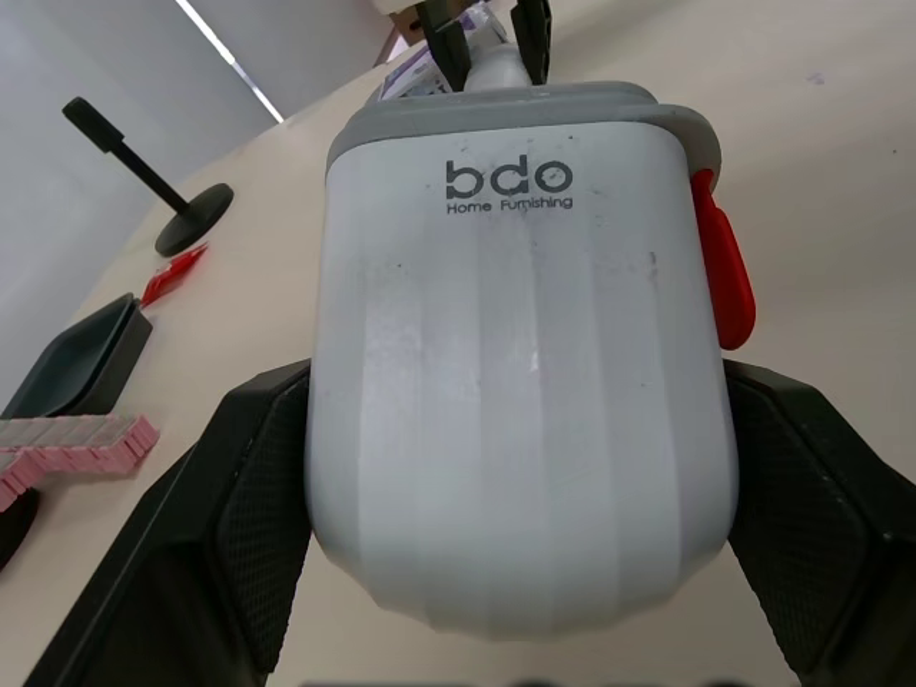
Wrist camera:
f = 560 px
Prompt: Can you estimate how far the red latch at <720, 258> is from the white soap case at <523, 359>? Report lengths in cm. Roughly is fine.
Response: 5 cm

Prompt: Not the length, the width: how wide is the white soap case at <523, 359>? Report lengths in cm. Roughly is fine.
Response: 6 cm

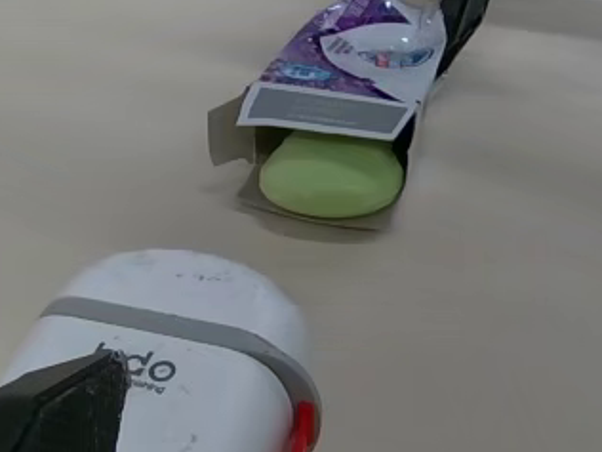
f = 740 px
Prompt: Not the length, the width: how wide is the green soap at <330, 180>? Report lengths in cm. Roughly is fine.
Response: 3 cm

